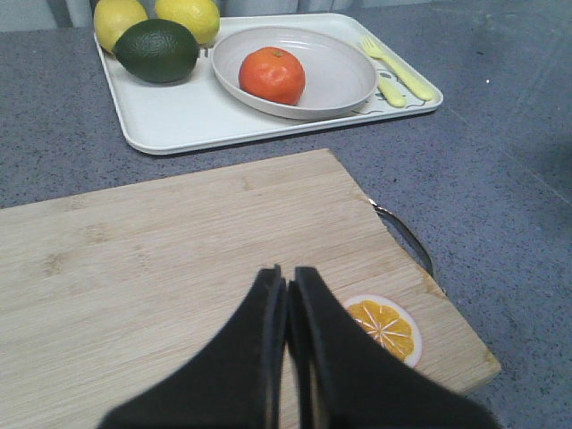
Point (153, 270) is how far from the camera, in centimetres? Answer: Around 30.3 cm.
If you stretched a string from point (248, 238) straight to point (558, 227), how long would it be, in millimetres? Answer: Around 291 mm.
